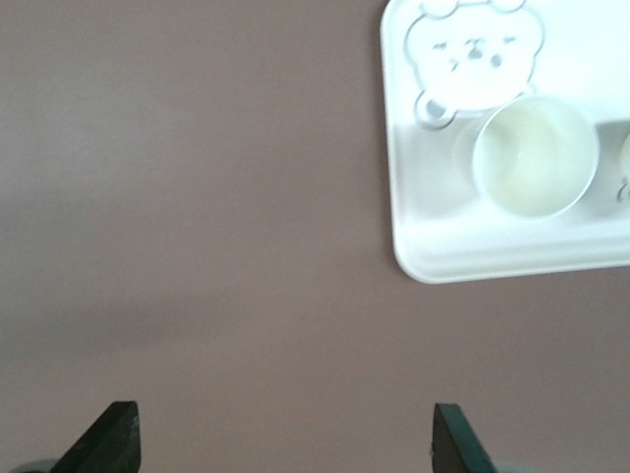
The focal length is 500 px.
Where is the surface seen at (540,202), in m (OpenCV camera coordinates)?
(0.154, -0.023, 0.340)

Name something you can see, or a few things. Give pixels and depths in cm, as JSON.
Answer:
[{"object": "tray", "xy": [621, 43], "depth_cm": 36.5}]

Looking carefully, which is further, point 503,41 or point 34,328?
point 34,328

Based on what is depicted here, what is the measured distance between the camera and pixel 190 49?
36.6 centimetres

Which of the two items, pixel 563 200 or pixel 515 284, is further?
pixel 515 284

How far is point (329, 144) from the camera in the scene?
0.38 meters

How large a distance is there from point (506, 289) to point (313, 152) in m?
0.19

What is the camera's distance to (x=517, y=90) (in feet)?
1.22

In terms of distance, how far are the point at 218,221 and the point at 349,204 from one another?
10.3cm

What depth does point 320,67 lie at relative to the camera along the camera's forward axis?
0.37 meters

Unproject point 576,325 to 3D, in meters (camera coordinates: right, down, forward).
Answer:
(0.216, 0.074, 0.409)

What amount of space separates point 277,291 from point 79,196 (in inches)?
6.73

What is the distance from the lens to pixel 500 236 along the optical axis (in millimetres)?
392

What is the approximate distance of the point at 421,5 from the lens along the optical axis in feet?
1.18

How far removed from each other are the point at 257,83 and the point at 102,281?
0.20m

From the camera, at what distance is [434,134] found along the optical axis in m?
0.38

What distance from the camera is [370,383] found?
418 millimetres
